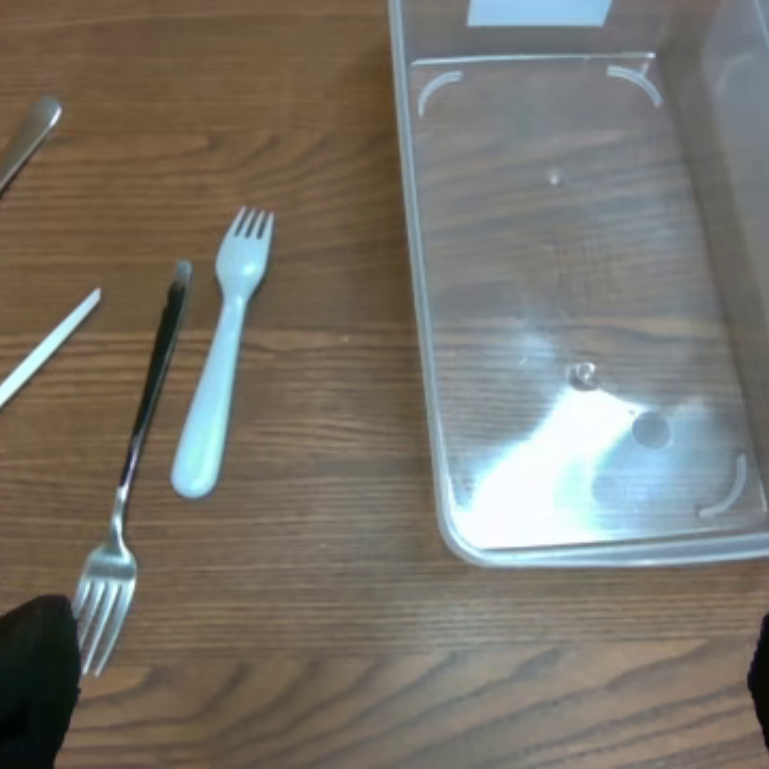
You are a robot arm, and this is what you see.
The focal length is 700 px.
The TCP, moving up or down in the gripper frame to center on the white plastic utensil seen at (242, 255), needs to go 2.5cm down.
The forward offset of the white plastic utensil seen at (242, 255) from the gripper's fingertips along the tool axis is 28.4cm.
